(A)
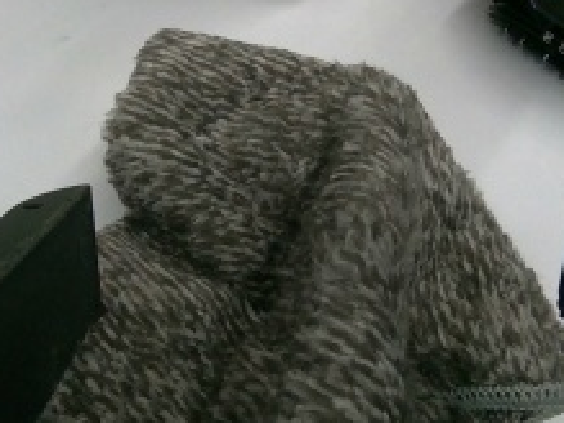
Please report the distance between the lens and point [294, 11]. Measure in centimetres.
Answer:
about 22cm
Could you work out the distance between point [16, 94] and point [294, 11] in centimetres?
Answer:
about 11cm
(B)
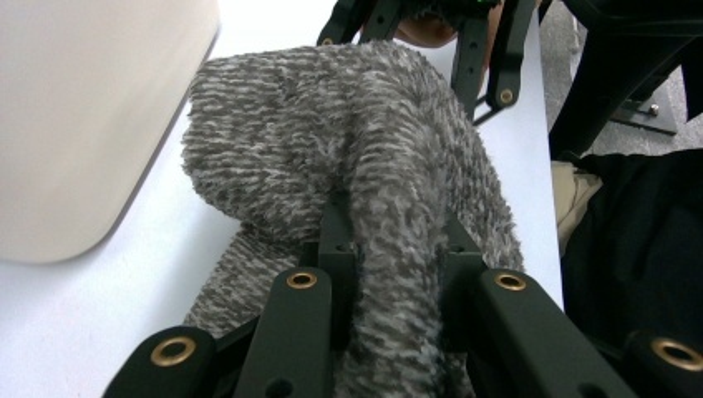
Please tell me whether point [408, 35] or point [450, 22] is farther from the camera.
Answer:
point [408, 35]
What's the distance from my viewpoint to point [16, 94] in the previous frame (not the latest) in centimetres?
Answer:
about 20cm
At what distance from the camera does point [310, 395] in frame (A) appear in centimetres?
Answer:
about 9cm
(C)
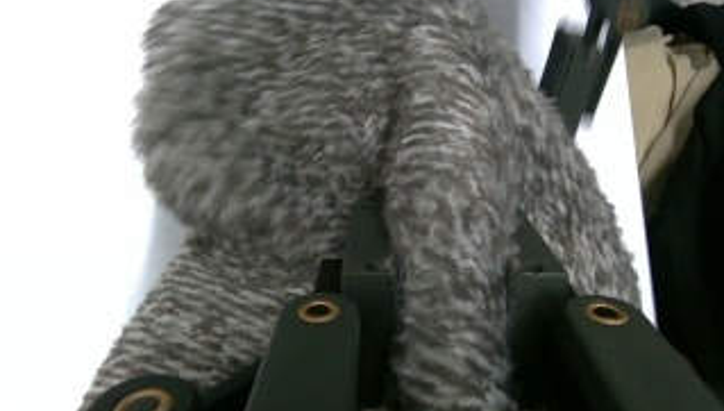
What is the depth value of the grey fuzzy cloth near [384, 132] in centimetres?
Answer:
about 9cm
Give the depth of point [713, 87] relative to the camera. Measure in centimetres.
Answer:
about 26cm
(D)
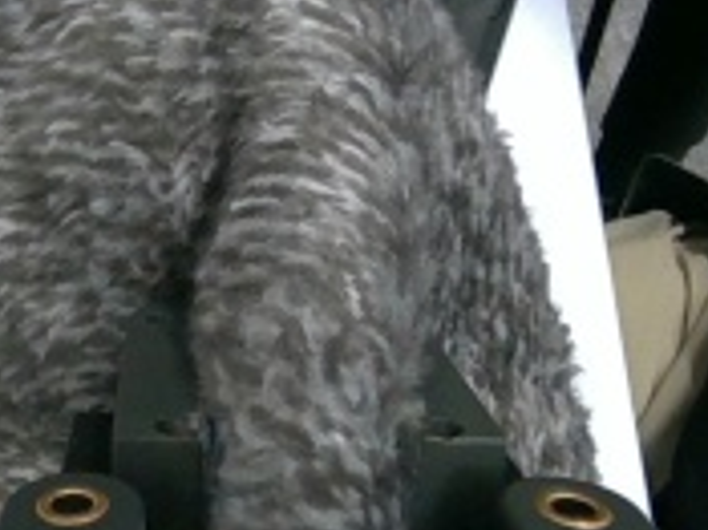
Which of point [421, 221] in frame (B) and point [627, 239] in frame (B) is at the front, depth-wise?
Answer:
point [421, 221] in frame (B)
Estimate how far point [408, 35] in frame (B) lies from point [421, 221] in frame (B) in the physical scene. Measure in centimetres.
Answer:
about 17cm
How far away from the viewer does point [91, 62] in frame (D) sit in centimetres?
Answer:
about 9cm
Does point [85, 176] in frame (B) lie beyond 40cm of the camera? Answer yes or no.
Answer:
no
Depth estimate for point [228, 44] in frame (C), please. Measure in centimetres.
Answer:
about 10cm
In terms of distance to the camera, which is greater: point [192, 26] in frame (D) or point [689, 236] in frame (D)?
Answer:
point [689, 236] in frame (D)
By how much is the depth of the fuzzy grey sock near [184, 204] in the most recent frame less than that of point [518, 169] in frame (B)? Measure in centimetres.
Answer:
18cm
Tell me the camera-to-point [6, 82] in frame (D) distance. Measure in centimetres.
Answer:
about 9cm
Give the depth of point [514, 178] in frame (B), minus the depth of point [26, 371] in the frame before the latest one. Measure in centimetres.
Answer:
11cm
